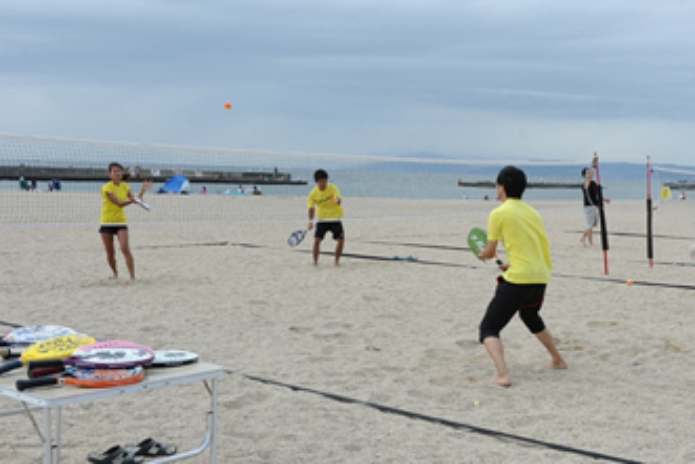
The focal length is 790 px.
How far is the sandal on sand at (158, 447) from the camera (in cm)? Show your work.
Opposite edges: (135, 446), (177, 450)
Actual span: about 20.8 cm
Span in the image = sqrt((177 - 135)^2 + (450 - 446)^2) = 42 px
Distance = focal length * actual span / span in the image = 790 * 20.8 / 42 = 391.2 cm
